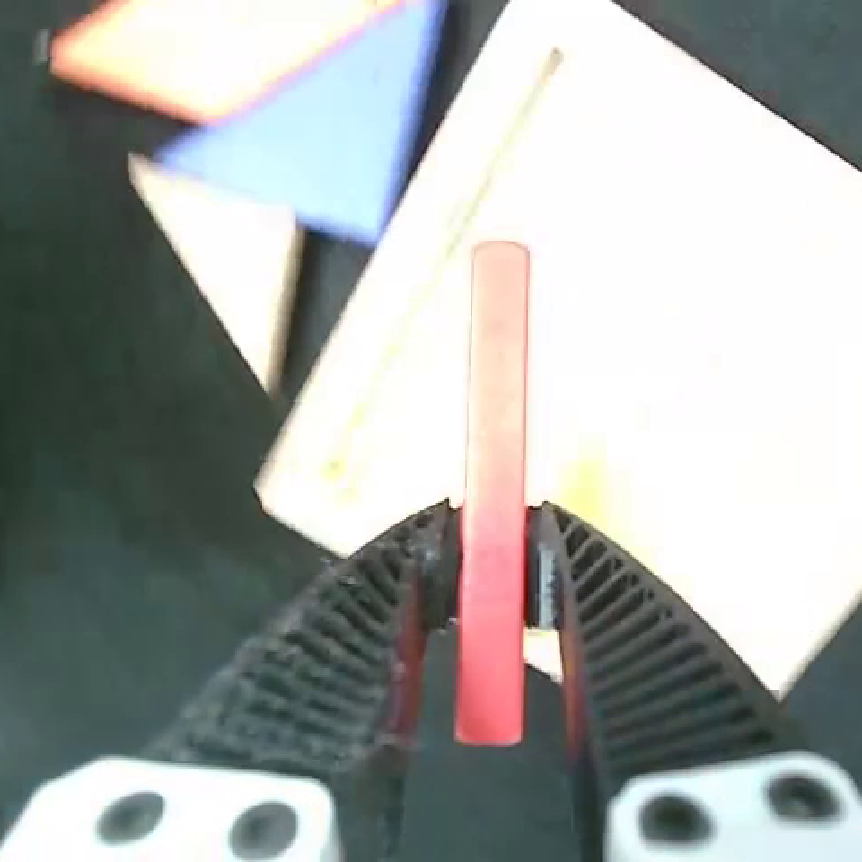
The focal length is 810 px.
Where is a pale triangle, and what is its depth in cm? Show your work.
Pixel: (234, 259)
Opposite edges: (193, 278), (291, 215)
Size in the image = √((291 − 193)² + (278 − 215)²) = 117 px
Real size ≈ 2.5 cm
Distance = focal length × real size ÷ size in the image = 810 × 2.5 ÷ 117 = 17.3 cm
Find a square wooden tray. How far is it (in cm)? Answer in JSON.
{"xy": [730, 358], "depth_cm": 16.9}
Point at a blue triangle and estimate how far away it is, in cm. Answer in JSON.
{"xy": [318, 135], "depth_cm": 15.6}
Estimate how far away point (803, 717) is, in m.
0.20
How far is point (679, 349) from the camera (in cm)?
16.9
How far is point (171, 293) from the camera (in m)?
0.17
